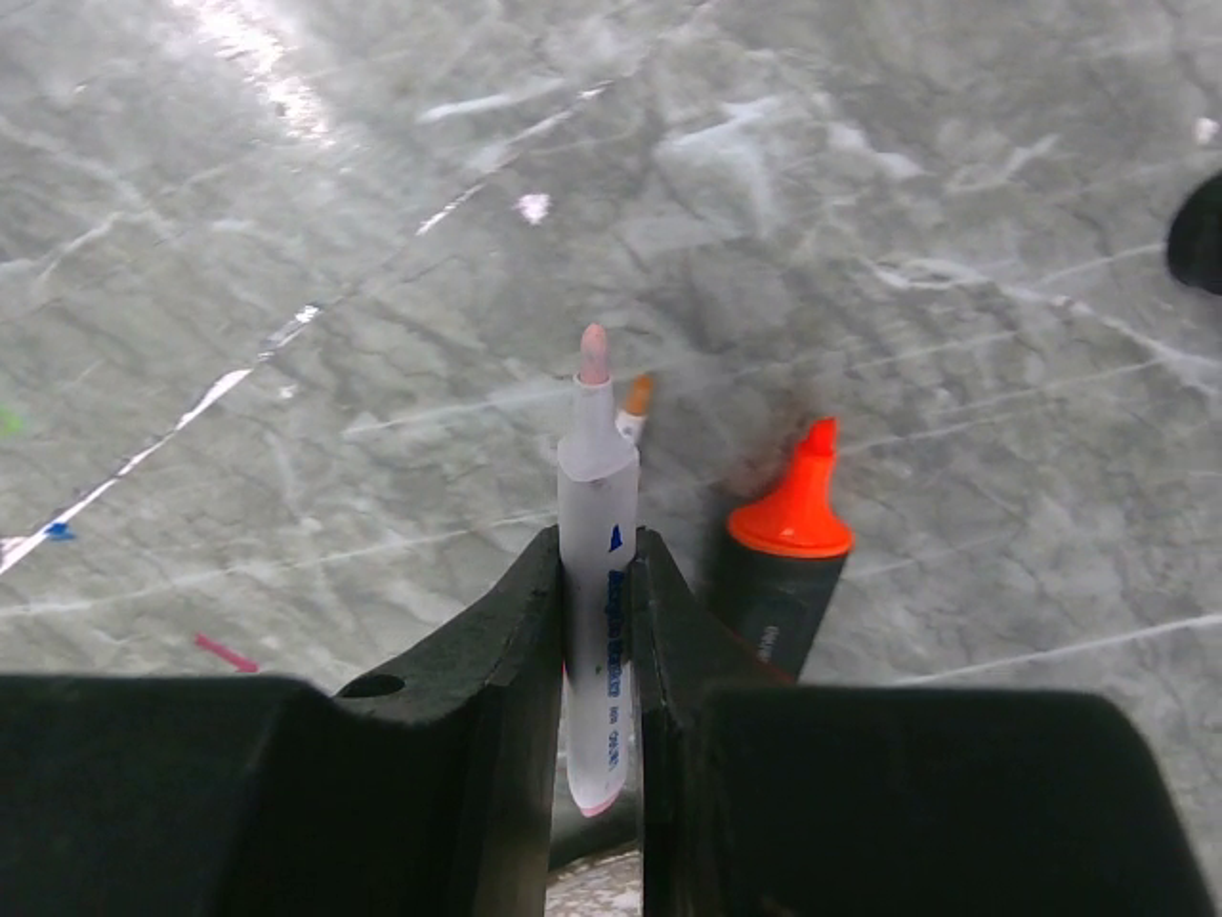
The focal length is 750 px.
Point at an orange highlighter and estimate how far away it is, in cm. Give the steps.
Position in the image: (787, 545)
Endpoints: (729, 515), (845, 561)
Apparent span = sqrt((845 - 729)**2 + (561 - 515)**2) = 125 px
Actual span ~ 2.6 cm
Distance = focal length * actual span / apparent span = 750 * 2.6 / 125 = 15.6 cm
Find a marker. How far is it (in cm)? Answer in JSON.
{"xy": [600, 463], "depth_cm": 11.6}
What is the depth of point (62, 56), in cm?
11.8
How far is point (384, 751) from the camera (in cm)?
4.5
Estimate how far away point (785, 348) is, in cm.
14.9
